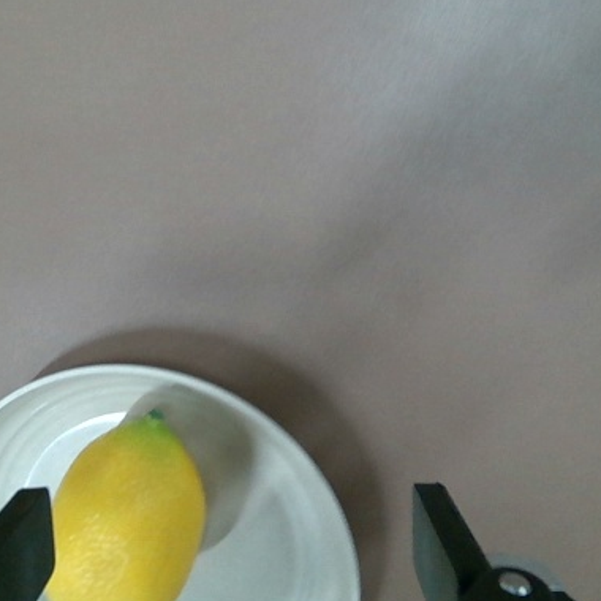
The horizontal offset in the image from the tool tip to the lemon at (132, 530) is 4 cm to the left.
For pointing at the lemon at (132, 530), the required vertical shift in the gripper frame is down.
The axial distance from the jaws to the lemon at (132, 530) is 6 cm.
